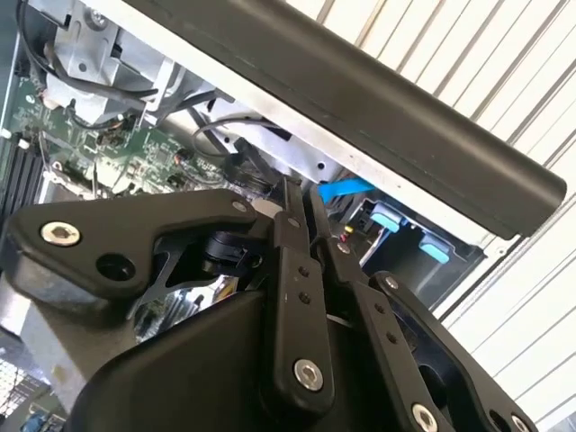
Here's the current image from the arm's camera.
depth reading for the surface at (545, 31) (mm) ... 271
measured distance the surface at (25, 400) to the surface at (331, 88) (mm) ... 475
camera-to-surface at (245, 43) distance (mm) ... 167
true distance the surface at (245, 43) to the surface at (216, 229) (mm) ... 106
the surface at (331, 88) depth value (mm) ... 166
